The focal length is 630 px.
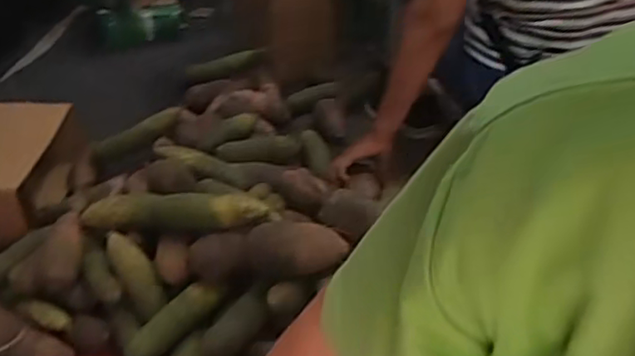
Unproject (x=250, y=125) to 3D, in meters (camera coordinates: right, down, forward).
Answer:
(-0.167, -0.129, 1.525)

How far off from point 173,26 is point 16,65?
1.814 ft

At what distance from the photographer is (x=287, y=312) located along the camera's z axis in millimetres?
932

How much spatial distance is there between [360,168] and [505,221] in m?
0.996

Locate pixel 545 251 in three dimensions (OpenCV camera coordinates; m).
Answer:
(0.070, 0.023, 0.212)

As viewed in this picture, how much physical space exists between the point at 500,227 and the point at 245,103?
1.425 m

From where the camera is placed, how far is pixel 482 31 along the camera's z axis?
114.6cm

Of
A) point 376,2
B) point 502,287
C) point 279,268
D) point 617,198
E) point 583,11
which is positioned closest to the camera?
point 617,198

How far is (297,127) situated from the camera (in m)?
1.658

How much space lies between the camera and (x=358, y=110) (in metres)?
1.648

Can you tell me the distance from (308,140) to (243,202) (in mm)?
515

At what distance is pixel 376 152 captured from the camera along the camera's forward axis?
1.203 meters

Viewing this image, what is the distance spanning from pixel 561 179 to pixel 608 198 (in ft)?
0.044

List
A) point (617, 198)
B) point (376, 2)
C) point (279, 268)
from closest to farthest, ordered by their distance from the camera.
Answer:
point (617, 198) < point (279, 268) < point (376, 2)

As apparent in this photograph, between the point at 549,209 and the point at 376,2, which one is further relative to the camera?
the point at 376,2

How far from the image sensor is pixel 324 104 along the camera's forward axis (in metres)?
1.629

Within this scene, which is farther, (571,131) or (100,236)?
(100,236)

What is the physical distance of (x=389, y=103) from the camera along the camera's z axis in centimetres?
116.3

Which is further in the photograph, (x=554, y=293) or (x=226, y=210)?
(x=226, y=210)

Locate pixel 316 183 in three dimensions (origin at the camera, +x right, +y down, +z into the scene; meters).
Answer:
(-0.006, 0.009, 1.116)

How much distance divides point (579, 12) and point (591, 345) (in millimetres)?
957

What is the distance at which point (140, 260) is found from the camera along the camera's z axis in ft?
3.418

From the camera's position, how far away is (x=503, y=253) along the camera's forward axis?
219 mm
